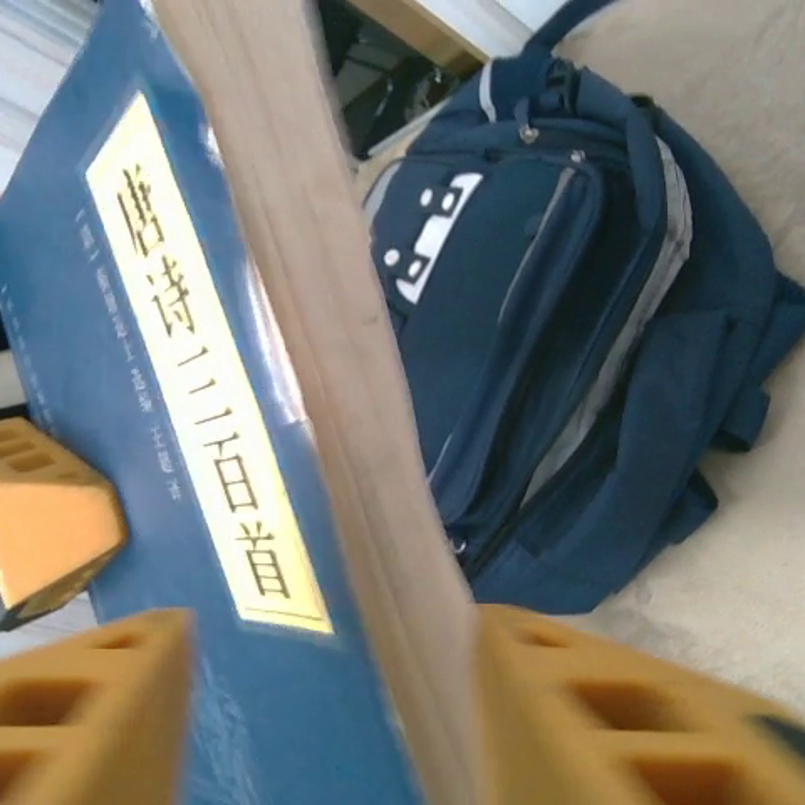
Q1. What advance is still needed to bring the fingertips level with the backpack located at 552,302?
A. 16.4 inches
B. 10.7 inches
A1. B

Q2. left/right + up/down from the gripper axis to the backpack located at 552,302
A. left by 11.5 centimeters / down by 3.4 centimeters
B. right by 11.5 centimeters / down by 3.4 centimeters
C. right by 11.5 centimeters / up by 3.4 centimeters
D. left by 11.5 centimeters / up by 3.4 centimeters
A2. B

